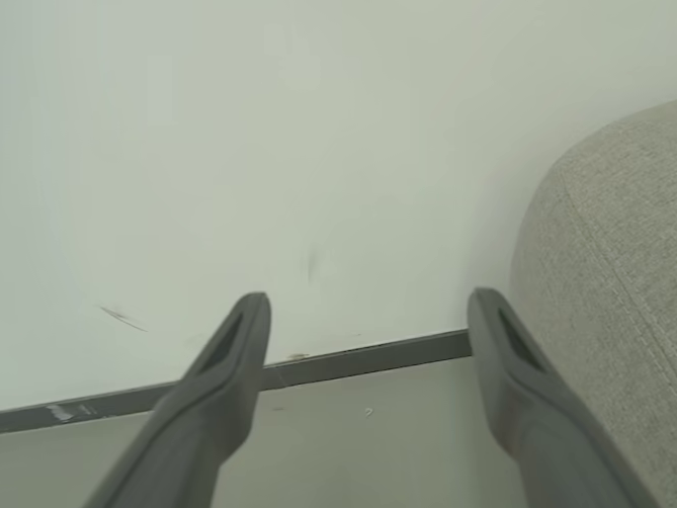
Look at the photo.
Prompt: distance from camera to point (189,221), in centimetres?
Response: 52 cm

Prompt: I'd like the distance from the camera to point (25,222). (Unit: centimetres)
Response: 53 cm

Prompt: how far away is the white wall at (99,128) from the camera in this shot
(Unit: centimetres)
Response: 46 cm

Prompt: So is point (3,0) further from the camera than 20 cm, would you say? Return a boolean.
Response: true

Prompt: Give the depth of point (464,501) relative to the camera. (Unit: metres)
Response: 0.48 m

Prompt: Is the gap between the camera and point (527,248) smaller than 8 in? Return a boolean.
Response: false

